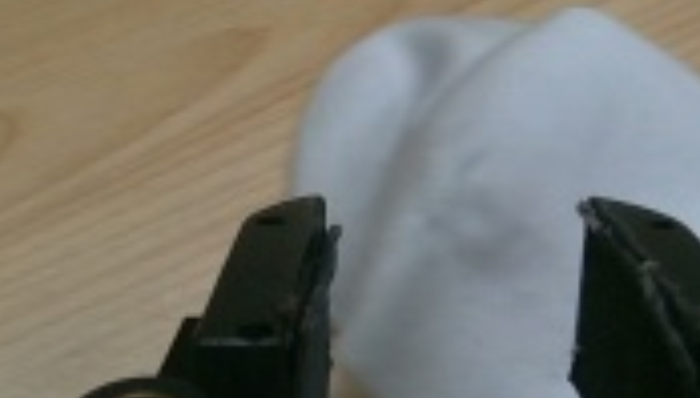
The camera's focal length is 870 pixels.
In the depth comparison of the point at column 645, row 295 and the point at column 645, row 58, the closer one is the point at column 645, row 295.
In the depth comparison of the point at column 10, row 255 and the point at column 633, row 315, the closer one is the point at column 633, row 315.
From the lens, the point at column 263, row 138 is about 16.4 cm away.
